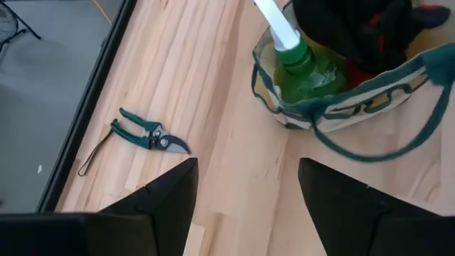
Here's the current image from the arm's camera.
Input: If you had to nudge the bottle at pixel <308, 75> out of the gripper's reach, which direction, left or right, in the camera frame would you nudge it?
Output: right
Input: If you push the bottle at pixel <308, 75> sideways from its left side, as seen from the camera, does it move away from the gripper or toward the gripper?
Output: away from the gripper
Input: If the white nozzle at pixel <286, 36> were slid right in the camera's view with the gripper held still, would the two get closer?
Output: no
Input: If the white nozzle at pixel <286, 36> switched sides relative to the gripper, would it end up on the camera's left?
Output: yes
